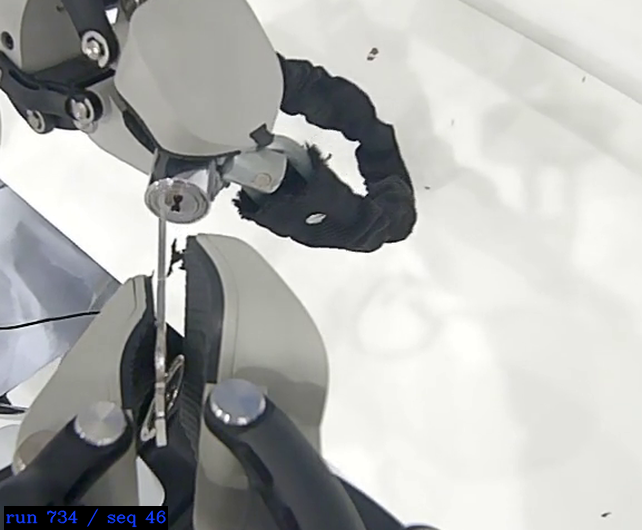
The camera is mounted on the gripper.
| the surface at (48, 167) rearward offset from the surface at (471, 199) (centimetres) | 11.0 |
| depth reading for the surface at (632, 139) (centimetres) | 37.6 |
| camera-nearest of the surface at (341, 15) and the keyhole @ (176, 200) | keyhole @ (176, 200) |
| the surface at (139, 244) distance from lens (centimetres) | 49.9 |
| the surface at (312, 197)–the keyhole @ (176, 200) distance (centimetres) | 4.8 |
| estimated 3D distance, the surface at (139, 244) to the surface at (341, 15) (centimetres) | 26.9 |
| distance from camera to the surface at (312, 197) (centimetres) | 17.6 |
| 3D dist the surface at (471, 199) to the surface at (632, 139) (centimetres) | 10.0 |
